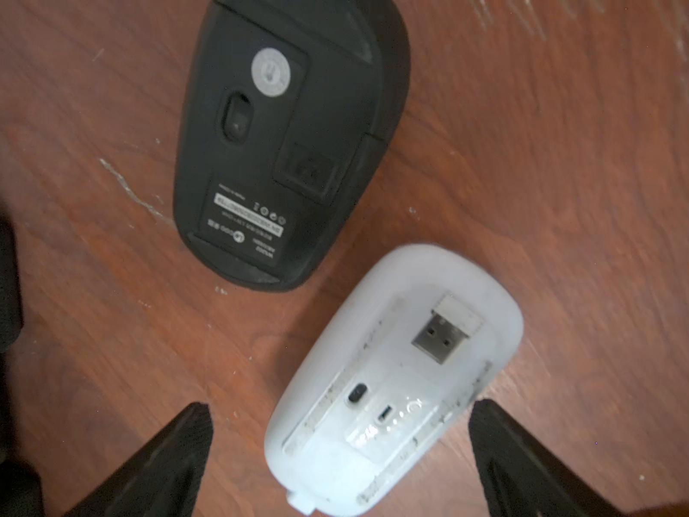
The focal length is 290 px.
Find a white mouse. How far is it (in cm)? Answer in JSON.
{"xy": [423, 332], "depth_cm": 9.9}
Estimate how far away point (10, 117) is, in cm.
13.6
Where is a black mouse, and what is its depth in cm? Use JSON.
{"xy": [297, 88], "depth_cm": 8.5}
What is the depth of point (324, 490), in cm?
11.8
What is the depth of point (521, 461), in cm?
7.8
